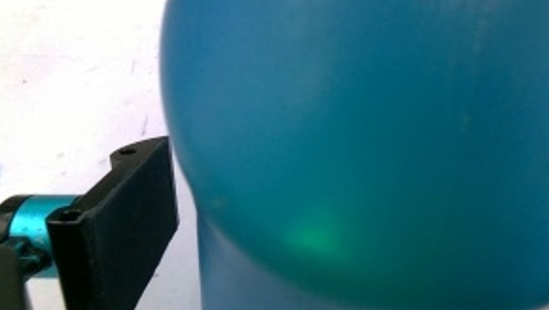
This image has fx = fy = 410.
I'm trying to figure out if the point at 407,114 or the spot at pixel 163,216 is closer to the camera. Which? The point at 407,114.
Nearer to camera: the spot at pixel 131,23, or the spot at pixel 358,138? The spot at pixel 358,138.
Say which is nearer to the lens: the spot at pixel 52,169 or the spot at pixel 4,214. The spot at pixel 4,214.
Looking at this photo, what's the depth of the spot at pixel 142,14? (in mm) About 306 mm.
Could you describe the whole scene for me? A smooth, rounded blue object with a greenish glow fills most of the view, very close to the camera. At the left edge is a black gripper finger with a shiny teal metallic part next to it. Behind them is a pale, whitish surface with a few small dark marks.
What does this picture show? It shows a close-up of a large, smooth blue object with a black gripper finger and a teal metallic part to its left, against a whitish surface.
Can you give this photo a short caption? Gripper beside a rounded blue object
